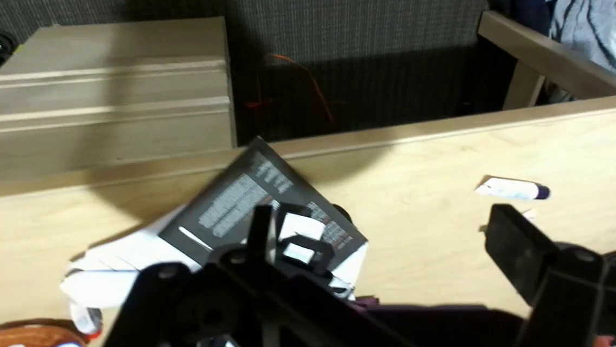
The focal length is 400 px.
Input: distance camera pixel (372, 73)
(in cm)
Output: approximately 118.1 centimetres
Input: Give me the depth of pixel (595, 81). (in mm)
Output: approximately 781 millimetres
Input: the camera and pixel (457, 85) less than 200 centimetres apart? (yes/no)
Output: yes
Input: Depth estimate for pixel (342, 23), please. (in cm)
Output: approximately 107.1 centimetres
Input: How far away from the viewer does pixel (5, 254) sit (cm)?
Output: approximately 34.2 centimetres
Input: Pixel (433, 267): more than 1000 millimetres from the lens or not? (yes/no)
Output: no
